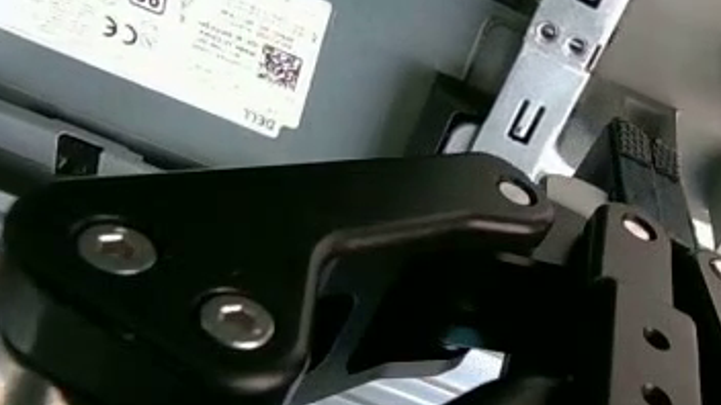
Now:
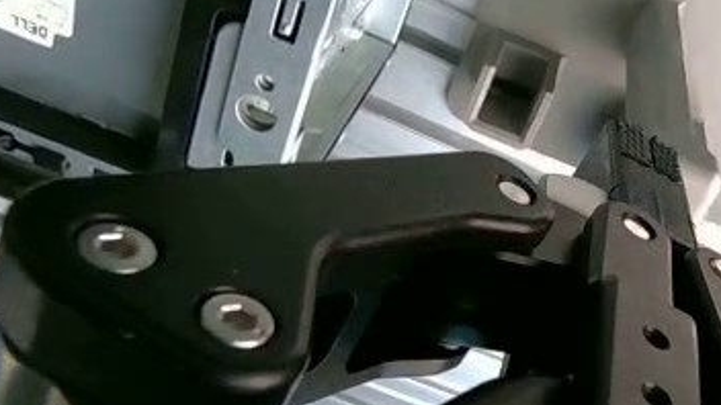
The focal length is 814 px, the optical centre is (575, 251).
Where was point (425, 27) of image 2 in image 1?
hidden
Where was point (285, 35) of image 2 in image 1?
[520, 137]
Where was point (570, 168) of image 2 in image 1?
hidden
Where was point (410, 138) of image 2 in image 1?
hidden
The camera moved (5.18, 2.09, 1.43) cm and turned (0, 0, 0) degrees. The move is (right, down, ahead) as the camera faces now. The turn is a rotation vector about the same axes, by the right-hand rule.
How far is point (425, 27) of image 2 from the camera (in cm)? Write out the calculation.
Match in image 1: hidden, so can't triangulate
Depth ≈ 35.9 cm
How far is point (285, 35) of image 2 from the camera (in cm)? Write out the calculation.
Match in image 1: (520, 137)
Lens distortion: small
Corrected for the turn = (520, 137) rotated by (0, 0, 0) degrees = (520, 137)
Shift in x = 520 − 285 = 235 px
Pixels from centre = 520 − 575 = -55 px
Depth = (focal length × move right − pixels from centre × move ahead) / shift = (814 × 5.18 − (-55) × 1.43) / 235 = (4216.52 − (-78.65)) / 235 = 4295.17 / 235 = 18.3 cm
